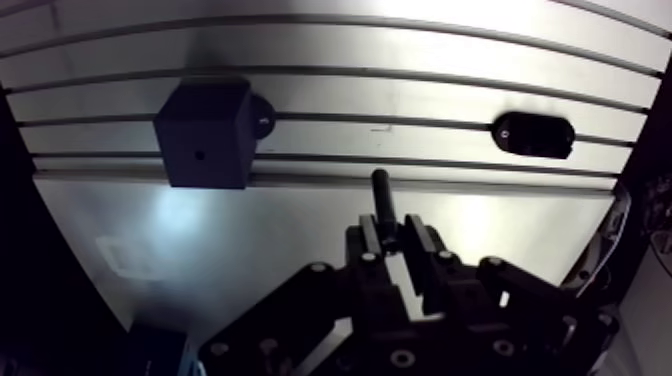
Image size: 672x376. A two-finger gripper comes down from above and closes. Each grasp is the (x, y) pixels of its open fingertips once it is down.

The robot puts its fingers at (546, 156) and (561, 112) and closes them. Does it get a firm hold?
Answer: Yes

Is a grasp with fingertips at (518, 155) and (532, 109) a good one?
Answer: Yes

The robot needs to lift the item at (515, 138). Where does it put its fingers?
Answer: [[534, 159], [542, 105]]

